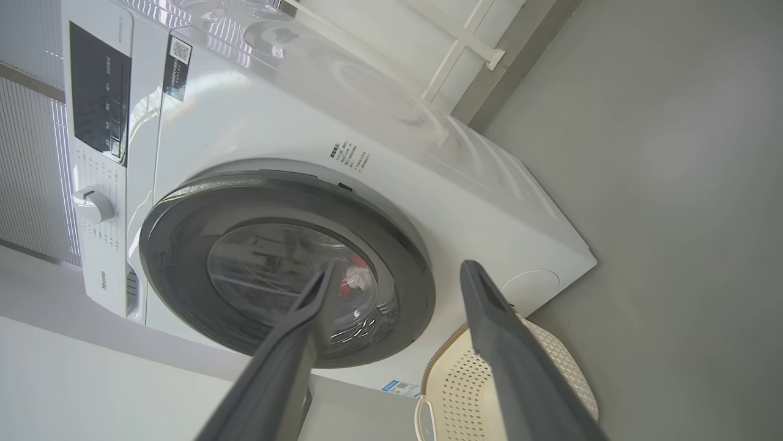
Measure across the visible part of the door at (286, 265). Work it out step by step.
Physical size: about 43.6 cm
Endpoints: (146, 240), (435, 293)
Apparent size = sqrt((435 - 146)^2 + (293 - 240)^2) = 294 px
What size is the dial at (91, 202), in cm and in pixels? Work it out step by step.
Physical size: about 5.6 cm
Endpoints: (86, 187), (99, 223)
Apparent size = sqrt((99 - 86)^2 + (223 - 187)^2) = 38 px
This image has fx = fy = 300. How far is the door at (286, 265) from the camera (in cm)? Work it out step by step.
Depth = focal length * physical size / apparent size = 300 * 43.6 / 294 = 44.5 cm
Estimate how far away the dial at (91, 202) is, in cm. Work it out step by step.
Depth = focal length * physical size / apparent size = 300 * 5.6 / 38 = 44.2 cm
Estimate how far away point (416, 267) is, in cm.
43.2
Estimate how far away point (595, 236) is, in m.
0.545
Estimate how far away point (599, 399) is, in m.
0.432
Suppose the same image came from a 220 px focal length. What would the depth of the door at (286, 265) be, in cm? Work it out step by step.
Depth = focal length * physical size / apparent size = 220 * 43.6 / 294 = 32.6 cm
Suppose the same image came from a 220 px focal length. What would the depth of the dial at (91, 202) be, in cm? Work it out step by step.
Depth = focal length * physical size / apparent size = 220 * 5.6 / 38 = 32.4 cm
